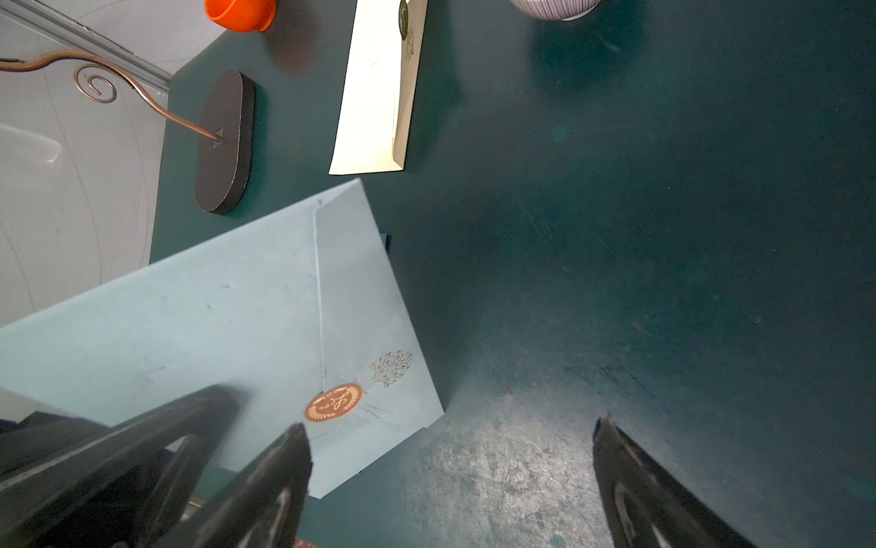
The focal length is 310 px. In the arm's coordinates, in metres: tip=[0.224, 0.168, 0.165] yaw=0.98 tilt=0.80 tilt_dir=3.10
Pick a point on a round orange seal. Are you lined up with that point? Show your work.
Round orange seal: at (334, 403)
Going straight down, the gripper lands at: (545, 379)
Offset right in the image ≈ -0.093 m
Offset up in the image ≈ -0.005 m
Image right, in the arm's axes = (cos(yaw), sin(yaw)) = (cos(0.98), sin(0.98)) = (0.557, 0.830)
Image up, in the arm's axes = (-sin(yaw), cos(yaw)) = (-0.830, 0.557)
Move = offset right · image right + offset up · image up = -0.093 · (0.557, 0.830) + (-0.005) · (-0.830, 0.557) = (-0.048, -0.080) m
New position = tip + move = (0.224, 0.168) + (-0.048, -0.080) = (0.176, 0.088) m
Distance to move = √((-0.048)² + (-0.080)²) = 0.093 m
Lined up (within 0.02 m)? 0.093 ≥ 0.02, so no
